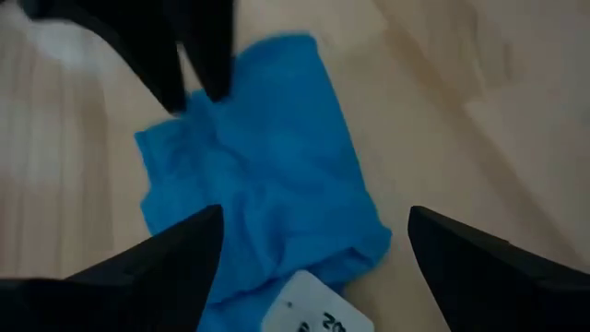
- Sideways adjustment for the blue cloth at column 254, row 155? Answer in cm. Digits only. Positive means right.
= -3.9
- I need to line up with the white tag at column 310, row 309. How far sideways? Answer in cm. Digits only. Count right as positive.
= -0.3
- After going 6 cm forward, am I still short of the white tag at column 310, row 309? Write 1 for yes and 0 for no.
= 0
- Teleop check — nudging the hand 5 cm forward, would it still be short of the blue cloth at column 254, row 155? Write 1 for yes and 0 for no.
= 1
- How far vertically does the white tag at column 310, row 309 sit from the gripper's forward line, in the gripper's own frame? Answer in cm. Digits only. Count up as positive.
= -6.8
